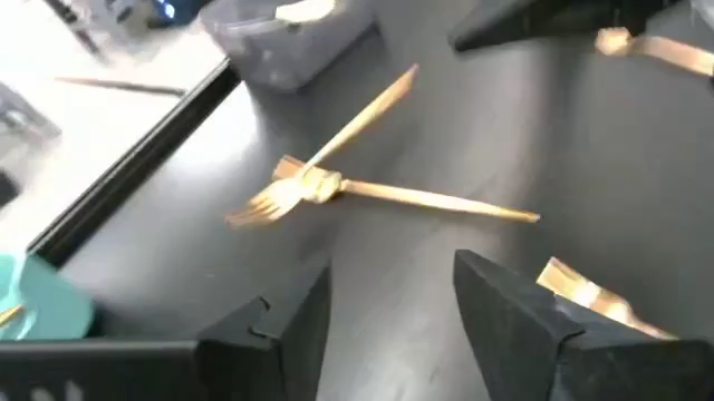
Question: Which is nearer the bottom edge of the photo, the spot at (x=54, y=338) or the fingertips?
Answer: the spot at (x=54, y=338)

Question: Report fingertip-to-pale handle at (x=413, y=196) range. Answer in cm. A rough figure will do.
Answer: roughly 18 cm

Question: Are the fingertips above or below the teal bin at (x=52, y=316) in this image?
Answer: above

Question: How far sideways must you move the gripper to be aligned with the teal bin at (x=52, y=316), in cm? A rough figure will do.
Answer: 23 cm to the left

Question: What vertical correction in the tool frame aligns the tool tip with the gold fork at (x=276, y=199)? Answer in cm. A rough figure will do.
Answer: 5 cm down

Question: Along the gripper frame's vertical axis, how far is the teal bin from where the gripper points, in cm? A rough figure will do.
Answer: 11 cm down

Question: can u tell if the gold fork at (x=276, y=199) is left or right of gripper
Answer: left

